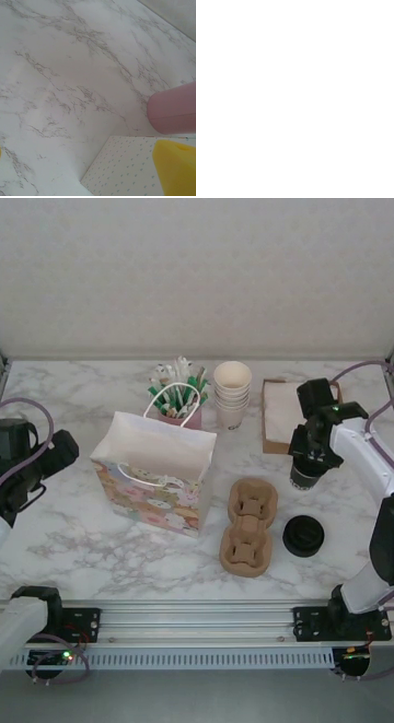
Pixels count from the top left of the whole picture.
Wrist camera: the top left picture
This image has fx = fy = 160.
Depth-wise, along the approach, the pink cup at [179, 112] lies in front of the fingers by 185 millimeters.
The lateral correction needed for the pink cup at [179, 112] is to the right.
